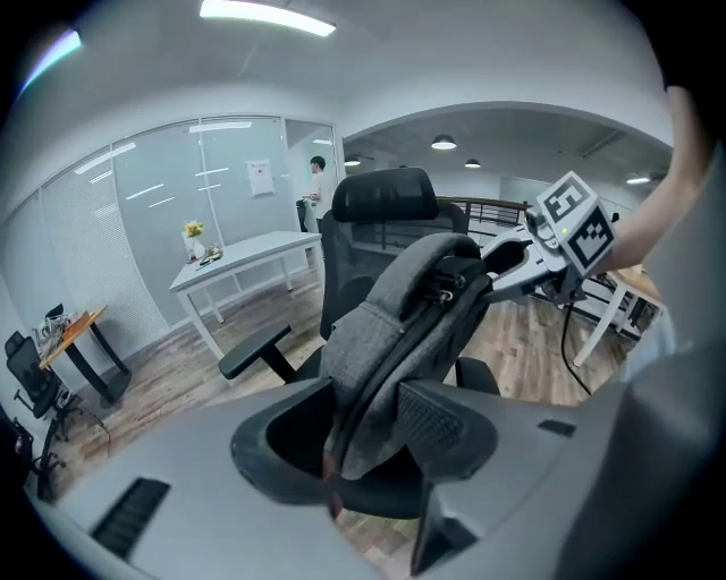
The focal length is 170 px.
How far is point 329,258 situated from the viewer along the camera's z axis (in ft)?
2.162

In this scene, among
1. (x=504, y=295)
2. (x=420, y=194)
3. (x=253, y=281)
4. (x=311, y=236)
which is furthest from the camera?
(x=253, y=281)

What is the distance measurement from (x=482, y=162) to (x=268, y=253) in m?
6.032

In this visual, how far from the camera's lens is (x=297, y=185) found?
9.410 feet

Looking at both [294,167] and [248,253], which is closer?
[248,253]

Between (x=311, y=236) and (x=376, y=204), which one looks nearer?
(x=376, y=204)

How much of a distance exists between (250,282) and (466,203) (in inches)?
120.42

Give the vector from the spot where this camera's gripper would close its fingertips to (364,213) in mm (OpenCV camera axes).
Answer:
(7, -327, 452)

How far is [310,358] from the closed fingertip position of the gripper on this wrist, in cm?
60.3

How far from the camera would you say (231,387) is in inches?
38.15

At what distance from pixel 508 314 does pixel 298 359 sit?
6.196ft

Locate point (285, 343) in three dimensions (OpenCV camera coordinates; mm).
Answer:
(-631, 437, 1339)

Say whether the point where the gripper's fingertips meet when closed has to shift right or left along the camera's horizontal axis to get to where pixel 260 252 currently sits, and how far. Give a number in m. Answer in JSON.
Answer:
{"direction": "left", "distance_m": 0.626}

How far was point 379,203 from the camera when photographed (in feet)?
1.716

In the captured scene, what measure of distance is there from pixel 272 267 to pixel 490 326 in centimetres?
274.3

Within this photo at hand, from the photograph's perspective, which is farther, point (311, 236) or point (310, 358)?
point (311, 236)

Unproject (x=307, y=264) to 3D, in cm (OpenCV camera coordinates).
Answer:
(-89.1, -46.9, 281.5)

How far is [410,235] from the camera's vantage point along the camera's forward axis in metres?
0.547

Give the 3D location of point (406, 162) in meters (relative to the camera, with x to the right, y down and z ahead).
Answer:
(1.554, -4.369, 4.840)

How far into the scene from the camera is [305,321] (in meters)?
1.587

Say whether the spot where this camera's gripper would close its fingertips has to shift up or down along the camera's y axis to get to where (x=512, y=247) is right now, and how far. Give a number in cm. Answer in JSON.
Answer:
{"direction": "up", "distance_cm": 12.0}

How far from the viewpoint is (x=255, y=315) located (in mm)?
1731

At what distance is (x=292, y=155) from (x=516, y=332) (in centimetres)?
380.7

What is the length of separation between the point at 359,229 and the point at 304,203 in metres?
3.602

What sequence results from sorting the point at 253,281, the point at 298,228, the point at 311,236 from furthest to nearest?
the point at 298,228 → the point at 253,281 → the point at 311,236

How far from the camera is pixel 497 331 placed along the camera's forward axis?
116.7cm

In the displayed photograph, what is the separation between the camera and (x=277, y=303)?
1.919 m
